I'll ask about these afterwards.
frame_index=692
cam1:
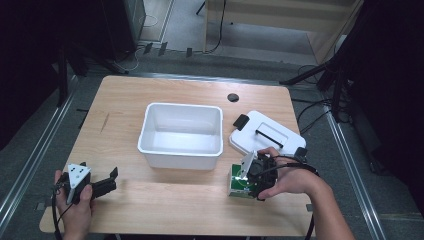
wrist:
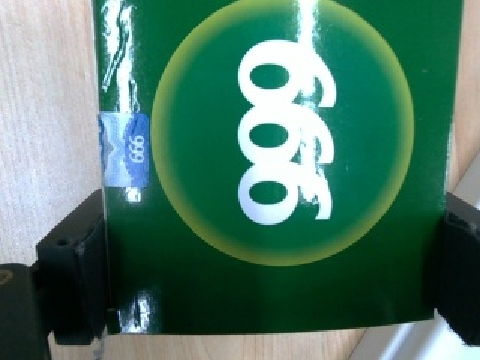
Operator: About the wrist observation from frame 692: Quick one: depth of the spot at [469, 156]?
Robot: 15.2 cm.
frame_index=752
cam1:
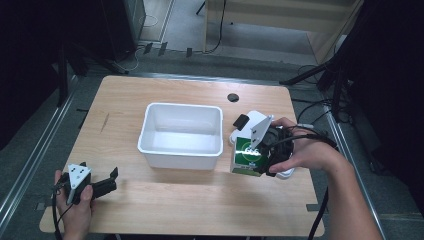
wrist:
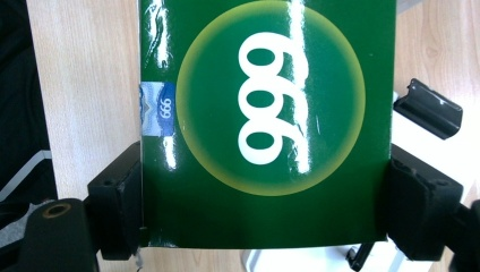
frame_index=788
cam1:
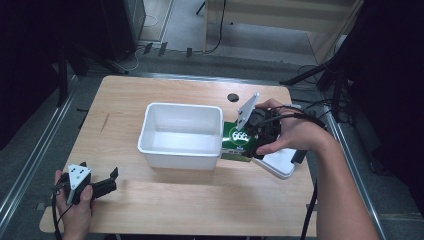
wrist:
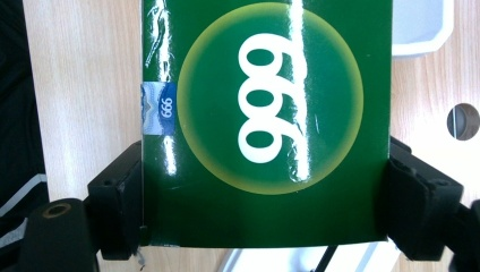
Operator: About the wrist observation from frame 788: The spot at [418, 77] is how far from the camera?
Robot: 31.3 cm.
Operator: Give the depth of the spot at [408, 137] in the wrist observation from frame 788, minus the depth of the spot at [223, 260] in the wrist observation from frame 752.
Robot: 5.8 cm.
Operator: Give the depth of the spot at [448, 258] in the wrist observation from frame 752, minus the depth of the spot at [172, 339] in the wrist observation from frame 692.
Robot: 13.5 cm.
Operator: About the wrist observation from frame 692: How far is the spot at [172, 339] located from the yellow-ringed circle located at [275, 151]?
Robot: 13.0 cm.
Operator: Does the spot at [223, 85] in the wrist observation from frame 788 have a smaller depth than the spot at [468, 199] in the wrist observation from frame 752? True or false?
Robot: True.
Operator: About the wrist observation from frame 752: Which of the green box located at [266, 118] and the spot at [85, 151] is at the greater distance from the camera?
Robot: The spot at [85, 151].
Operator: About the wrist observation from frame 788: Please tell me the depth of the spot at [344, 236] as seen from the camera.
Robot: 8.0 cm.
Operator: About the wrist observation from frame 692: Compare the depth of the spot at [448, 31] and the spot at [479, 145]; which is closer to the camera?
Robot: The spot at [448, 31].
